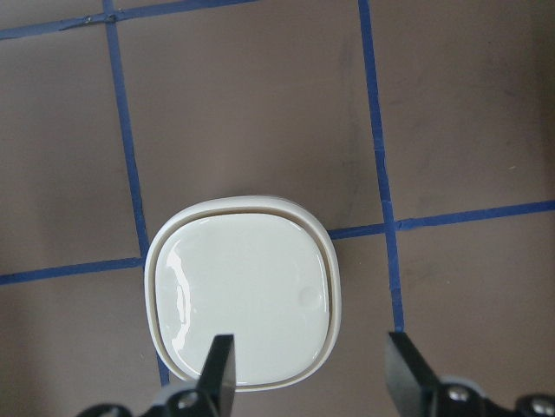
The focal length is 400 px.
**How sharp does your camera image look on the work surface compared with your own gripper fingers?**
Surface fairly sharp, fingers blurry

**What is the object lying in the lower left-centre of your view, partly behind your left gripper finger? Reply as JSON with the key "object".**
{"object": "white rounded-square lid or shallow dish with a raised rim"}

**How far off is the lid at pixel (243,294) from the spot at pixel (329,404), in centimeters?**
21.9 cm

**Do you think the spot at pixel (513,215) or the lid at pixel (243,294) is closer to the camera?**
the lid at pixel (243,294)

**Give me the depth of the spot at pixel (244,152). Use centimeters.**
39.1 cm

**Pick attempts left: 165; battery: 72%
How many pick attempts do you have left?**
165 pick attempts

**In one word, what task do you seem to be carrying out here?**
Grasping

